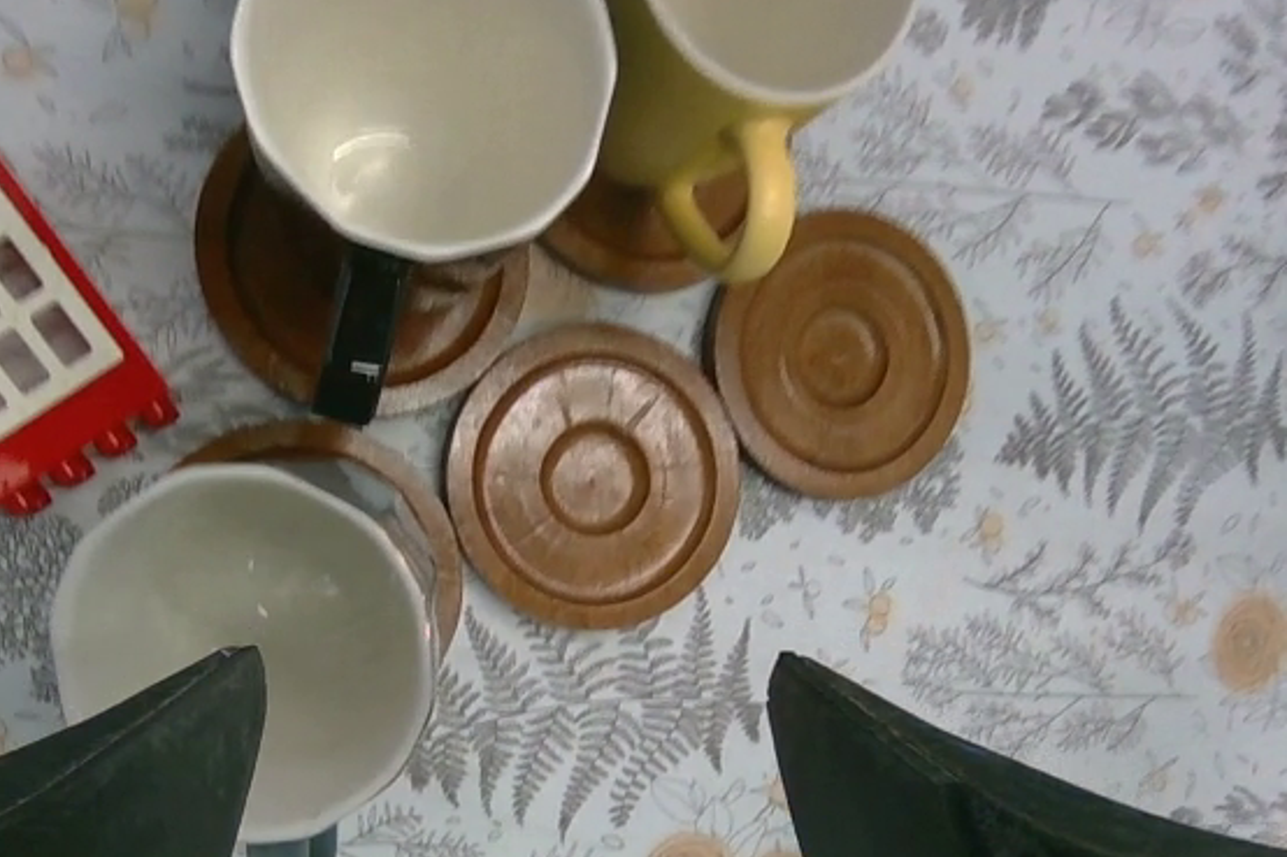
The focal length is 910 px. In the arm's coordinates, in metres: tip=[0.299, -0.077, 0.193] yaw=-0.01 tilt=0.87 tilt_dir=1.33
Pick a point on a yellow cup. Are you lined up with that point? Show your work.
Yellow cup: pixel (721, 77)
Where the gripper would land if it went straight down: (388, 596)
Error right in the image ≈ 0.066 m
Error up in the image ≈ 0.134 m
Image right, in the arm's axes = (cos(yaw), sin(yaw)) = (cos(-0.01), sin(-0.01)) = (1.000, -0.010)
Image up, in the arm's axes = (-sin(yaw), cos(yaw)) = (0.010, 1.000)
Move = error right × image right + error up × image up = 0.066 × (1.000, -0.010) + 0.134 × (0.010, 1.000) = (0.067, 0.133) m
Goal = tip + move = (0.299, -0.077) + (0.067, 0.133) = (0.366, 0.056) m
Distance to move = √(0.067² + 0.133²) = 0.149 m
Lined up (within 0.02 m)? 0.149 ≥ 0.02, so no
